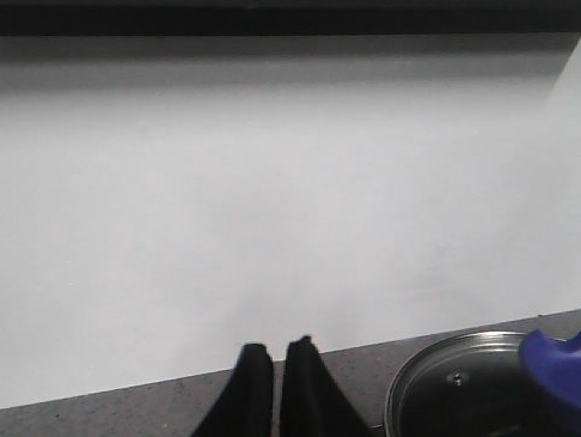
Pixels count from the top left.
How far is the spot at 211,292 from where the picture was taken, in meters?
I'd say 0.489 m.
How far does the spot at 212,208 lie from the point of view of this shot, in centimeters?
It's about 45.5 cm away.
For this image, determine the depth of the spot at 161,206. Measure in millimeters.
440 mm or so.
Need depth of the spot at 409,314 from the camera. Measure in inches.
I'd estimate 22.5 in.
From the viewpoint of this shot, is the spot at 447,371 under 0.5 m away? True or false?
true
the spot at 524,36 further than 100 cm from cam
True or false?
false
